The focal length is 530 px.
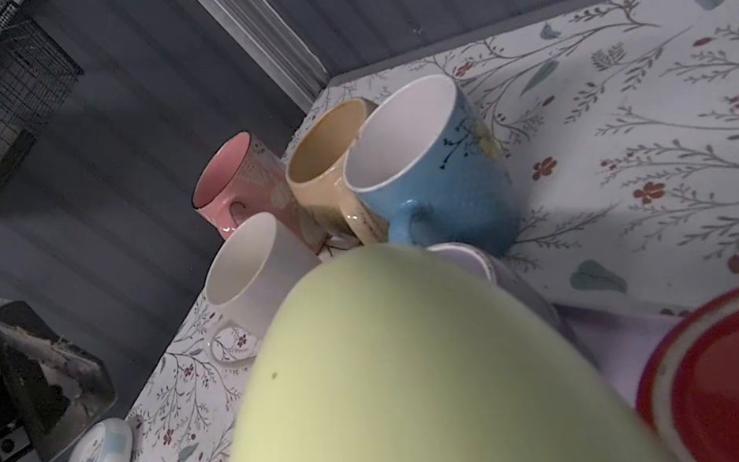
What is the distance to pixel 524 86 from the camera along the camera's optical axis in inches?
18.77

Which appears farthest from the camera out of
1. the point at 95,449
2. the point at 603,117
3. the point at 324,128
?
the point at 95,449

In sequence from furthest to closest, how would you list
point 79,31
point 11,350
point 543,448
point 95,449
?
point 79,31
point 95,449
point 11,350
point 543,448

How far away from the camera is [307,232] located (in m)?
0.51

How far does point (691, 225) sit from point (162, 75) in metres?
0.60

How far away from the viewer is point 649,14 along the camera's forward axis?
0.43 metres

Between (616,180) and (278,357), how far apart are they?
0.31m

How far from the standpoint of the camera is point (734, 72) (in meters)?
0.36

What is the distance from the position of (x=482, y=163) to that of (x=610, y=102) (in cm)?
11.8

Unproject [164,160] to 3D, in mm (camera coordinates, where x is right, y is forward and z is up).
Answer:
(-279, 693, 91)

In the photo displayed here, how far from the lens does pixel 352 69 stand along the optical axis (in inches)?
31.06

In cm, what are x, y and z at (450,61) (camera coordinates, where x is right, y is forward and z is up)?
(6.9, 57.4, 15.0)

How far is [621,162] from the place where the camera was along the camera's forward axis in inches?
14.73

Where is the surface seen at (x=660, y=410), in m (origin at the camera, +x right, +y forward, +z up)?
(0.085, 0.185, -0.053)

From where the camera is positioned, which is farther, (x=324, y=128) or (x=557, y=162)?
(x=324, y=128)

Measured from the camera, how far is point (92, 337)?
64.1 cm

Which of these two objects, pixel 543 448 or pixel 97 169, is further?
pixel 97 169

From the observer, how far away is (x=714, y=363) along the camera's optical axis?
0.19 m

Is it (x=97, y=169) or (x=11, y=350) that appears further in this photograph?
(x=97, y=169)

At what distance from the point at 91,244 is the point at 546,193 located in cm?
53.0

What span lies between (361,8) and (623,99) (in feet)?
1.18

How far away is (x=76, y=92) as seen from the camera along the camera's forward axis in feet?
2.02

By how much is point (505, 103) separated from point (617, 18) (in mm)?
84
